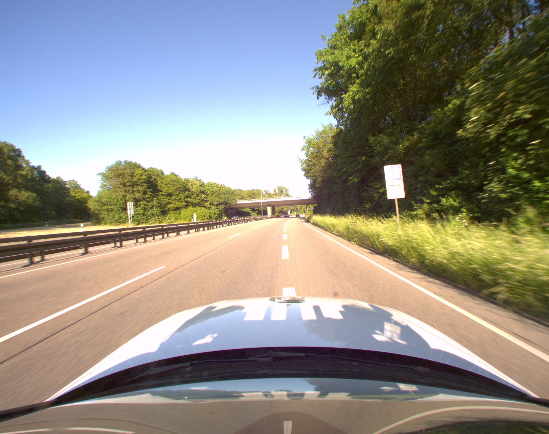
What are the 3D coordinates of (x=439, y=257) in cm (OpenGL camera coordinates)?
(379, -91, -485)

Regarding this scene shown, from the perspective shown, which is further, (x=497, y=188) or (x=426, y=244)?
(x=497, y=188)

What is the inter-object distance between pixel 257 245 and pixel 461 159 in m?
9.54

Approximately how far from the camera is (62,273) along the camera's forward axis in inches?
241

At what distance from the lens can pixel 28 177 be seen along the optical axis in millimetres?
64065

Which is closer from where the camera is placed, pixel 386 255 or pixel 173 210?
pixel 386 255

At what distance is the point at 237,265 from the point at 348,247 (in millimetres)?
5333

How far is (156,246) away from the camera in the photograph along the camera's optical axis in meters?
10.9

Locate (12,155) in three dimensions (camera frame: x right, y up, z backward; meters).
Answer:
(-75.78, 17.59, -66.99)

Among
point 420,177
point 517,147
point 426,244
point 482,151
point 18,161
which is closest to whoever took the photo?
point 426,244

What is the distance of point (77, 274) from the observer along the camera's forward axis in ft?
19.7

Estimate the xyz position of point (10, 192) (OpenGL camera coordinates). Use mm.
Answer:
(-65071, 6081, -57174)

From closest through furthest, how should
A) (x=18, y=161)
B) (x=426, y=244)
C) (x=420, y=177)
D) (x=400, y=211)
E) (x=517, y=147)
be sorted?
(x=426, y=244) < (x=517, y=147) < (x=420, y=177) < (x=400, y=211) < (x=18, y=161)

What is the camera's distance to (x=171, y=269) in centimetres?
633

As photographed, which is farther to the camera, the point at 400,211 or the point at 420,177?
the point at 400,211

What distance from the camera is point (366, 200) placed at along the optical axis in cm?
1941

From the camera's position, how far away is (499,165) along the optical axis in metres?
6.94

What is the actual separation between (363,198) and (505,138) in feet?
46.0

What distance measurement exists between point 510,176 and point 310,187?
5975 centimetres

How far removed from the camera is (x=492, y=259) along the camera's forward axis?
339 centimetres

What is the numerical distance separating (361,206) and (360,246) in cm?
1033

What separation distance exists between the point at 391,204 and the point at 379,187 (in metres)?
1.67

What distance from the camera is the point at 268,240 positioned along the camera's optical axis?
12.8m
